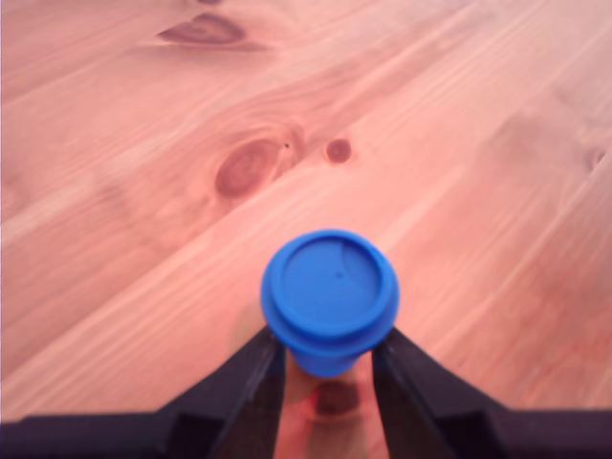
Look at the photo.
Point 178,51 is 0.0 centimetres above the work surface.
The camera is 14.7 centimetres above the work surface.
